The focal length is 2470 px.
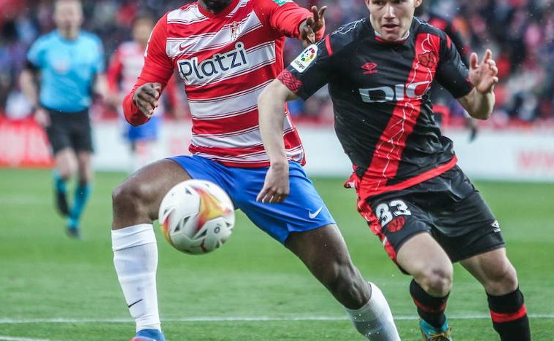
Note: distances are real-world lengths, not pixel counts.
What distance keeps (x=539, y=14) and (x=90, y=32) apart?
14414 millimetres

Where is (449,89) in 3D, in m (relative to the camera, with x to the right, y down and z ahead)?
(0.84, -0.39, 12.06)

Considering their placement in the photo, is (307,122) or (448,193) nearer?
(448,193)

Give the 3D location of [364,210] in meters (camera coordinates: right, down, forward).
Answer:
(0.43, 0.20, 11.99)

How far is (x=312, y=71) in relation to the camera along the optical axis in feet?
38.1

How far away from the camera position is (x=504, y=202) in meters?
35.9

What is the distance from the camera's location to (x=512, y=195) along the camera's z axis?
38085 millimetres

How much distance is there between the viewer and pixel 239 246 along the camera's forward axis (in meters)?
26.5

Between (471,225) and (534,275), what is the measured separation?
10145 mm

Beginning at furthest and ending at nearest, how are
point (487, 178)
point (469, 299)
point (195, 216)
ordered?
point (487, 178), point (469, 299), point (195, 216)

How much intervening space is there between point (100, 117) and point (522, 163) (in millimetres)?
12513

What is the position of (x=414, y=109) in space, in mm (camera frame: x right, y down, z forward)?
(669, -296, 11964)

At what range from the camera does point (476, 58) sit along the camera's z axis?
11394 millimetres

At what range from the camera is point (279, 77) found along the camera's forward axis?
38.3ft

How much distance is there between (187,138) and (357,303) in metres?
36.5

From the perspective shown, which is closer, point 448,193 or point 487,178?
point 448,193

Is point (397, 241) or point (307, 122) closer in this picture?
point (397, 241)

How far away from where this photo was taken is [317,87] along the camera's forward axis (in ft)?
38.4

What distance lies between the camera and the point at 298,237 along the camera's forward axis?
39.5 feet

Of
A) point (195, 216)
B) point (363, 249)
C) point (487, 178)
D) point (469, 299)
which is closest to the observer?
point (195, 216)

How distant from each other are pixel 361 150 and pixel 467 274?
980 centimetres

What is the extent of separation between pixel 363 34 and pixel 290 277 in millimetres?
9705

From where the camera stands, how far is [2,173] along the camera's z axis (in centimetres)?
4928
